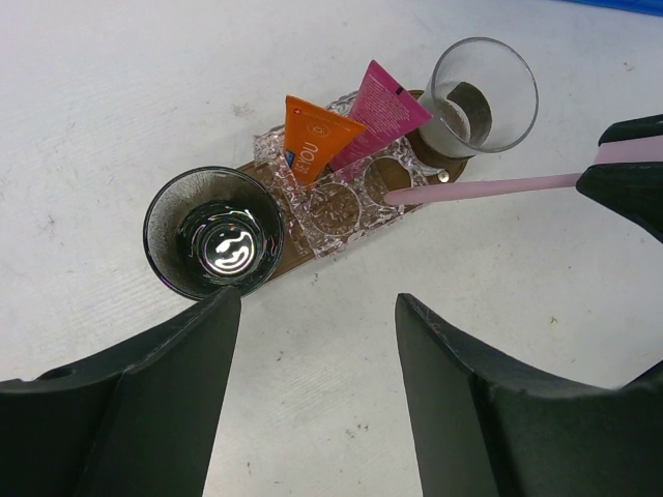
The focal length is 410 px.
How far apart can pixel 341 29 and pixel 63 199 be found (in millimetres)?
309

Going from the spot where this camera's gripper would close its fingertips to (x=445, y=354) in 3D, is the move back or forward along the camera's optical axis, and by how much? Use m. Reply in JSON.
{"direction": "back", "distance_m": 0.063}

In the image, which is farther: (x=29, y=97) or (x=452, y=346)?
(x=29, y=97)

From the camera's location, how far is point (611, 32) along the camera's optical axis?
0.473 m

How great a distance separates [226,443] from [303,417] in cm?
7.2

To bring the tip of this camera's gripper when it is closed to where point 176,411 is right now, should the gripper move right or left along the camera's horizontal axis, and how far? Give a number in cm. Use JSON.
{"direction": "left", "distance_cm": 3.0}

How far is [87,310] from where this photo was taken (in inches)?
13.80

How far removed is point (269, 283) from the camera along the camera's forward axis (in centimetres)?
38.2

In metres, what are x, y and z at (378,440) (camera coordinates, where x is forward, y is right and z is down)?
(0.392, 0.048, 0.181)

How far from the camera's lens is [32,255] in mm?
345

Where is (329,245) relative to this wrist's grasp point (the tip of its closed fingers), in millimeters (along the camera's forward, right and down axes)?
(138, 5, -22)

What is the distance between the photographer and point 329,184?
28.9cm

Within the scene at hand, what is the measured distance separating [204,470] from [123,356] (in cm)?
4.9

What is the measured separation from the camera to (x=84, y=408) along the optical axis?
0.059 metres

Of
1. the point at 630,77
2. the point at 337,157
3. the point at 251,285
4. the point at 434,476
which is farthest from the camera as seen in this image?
the point at 630,77

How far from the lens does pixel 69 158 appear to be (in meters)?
0.355

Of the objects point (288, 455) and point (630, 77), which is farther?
point (630, 77)

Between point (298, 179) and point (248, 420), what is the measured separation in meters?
0.228

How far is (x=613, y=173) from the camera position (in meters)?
0.144

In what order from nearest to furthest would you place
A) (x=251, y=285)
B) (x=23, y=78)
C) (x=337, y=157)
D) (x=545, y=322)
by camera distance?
(x=251, y=285)
(x=337, y=157)
(x=23, y=78)
(x=545, y=322)

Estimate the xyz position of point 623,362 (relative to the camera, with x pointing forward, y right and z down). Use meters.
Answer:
(0.449, 0.328, 0.123)

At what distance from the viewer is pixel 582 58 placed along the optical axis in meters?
0.463

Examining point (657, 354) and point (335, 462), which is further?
point (657, 354)

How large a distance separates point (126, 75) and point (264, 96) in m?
0.125

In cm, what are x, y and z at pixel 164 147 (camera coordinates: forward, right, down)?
(37.1, -15.1, -9.7)

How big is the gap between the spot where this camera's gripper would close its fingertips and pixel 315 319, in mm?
243

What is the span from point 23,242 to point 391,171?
0.314 m
